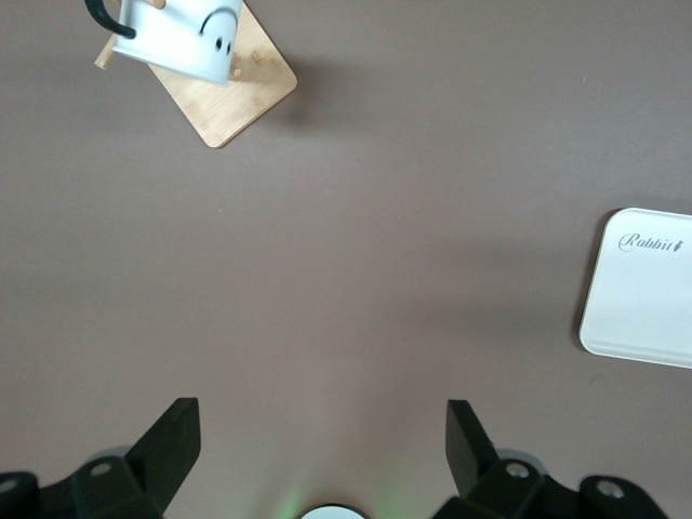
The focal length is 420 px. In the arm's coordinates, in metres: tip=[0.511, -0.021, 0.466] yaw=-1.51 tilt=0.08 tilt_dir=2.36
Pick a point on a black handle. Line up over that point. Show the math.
Black handle: at (131, 32)
Where the gripper would land: (362, 260)
Gap right in the image ~ -0.158 m
Gap up in the image ~ 0.212 m
Image right, in the arm's axes = (cos(yaw), sin(yaw)) = (cos(-1.51), sin(-1.51)) = (0.061, -0.998)
Image up, in the arm's axes = (-sin(yaw), cos(yaw)) = (0.998, 0.061)
Move = gap right * image right + gap up * image up = -0.158 * (0.061, -0.998) + 0.212 * (0.998, 0.061) = (0.202, 0.171) m
Target = tip + move = (0.511, -0.021) + (0.202, 0.171) = (0.713, 0.150) m
Distance to move = sqrt(0.202**2 + 0.171**2) = 0.265 m
Lined up to begin with (within 0.02 m)? 0.265 >= 0.02, so no
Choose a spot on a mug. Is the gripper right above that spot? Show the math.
Mug: at (186, 37)
Where the gripper would land: (362, 260)
Gap right in the image ~ -0.122 m
Gap up in the image ~ 0.213 m
Image right, in the arm's axes = (cos(yaw), sin(yaw)) = (cos(-1.51), sin(-1.51)) = (0.061, -0.998)
Image up, in the arm's axes = (-sin(yaw), cos(yaw)) = (0.998, 0.061)
Move = gap right * image right + gap up * image up = -0.122 * (0.061, -0.998) + 0.213 * (0.998, 0.061) = (0.205, 0.135) m
Target = tip + move = (0.511, -0.021) + (0.205, 0.135) = (0.716, 0.114) m
Distance to move = sqrt(0.205**2 + 0.135**2) = 0.245 m
Lined up (within 0.02 m)? 0.245 >= 0.02, so no
